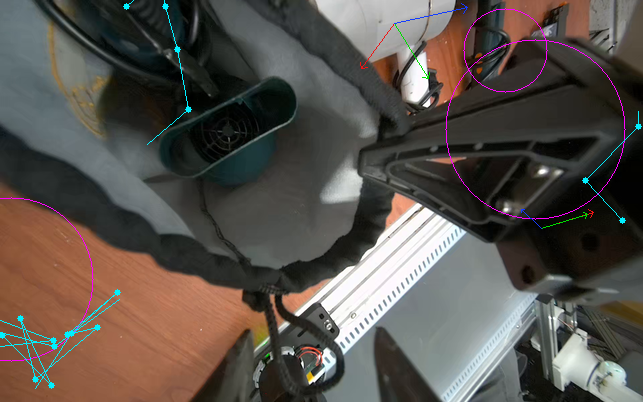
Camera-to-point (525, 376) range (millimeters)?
766 mm
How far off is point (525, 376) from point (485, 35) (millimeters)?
1007 mm
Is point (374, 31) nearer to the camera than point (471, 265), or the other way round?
point (374, 31)
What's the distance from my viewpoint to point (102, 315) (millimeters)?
232 mm
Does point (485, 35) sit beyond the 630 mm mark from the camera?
no
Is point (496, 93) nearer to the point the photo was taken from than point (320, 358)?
yes
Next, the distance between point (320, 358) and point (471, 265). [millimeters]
350 mm
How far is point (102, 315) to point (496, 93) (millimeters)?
356 mm
